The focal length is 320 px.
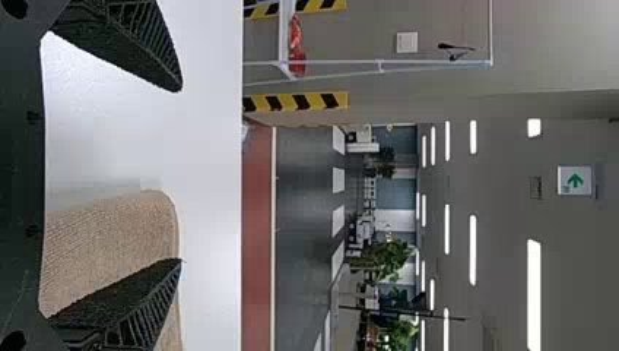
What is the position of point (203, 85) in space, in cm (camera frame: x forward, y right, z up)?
(39.3, -13.2, 11.0)

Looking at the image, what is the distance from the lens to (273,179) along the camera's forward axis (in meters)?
3.15

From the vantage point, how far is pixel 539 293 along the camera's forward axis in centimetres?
337.7

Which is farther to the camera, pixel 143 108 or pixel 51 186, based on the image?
pixel 143 108

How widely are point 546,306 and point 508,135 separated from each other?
218.3 cm

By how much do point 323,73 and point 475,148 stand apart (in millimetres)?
4861

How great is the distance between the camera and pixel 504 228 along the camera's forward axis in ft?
14.47

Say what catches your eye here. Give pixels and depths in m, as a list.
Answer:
- green arrow sign [575,180]: 2.497 m

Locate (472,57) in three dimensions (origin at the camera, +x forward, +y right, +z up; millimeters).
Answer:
(1830, 948, 678)

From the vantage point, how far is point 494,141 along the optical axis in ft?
16.02

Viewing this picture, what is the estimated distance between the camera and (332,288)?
642.4 cm

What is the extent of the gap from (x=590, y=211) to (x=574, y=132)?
0.71 m

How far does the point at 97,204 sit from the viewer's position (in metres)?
0.24

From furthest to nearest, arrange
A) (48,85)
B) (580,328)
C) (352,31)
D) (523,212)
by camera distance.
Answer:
(523,212) > (580,328) > (352,31) > (48,85)

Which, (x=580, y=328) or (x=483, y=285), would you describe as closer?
(x=580, y=328)

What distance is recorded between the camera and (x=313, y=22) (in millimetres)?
2051

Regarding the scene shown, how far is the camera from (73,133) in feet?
0.76

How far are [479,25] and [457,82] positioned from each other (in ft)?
1.15
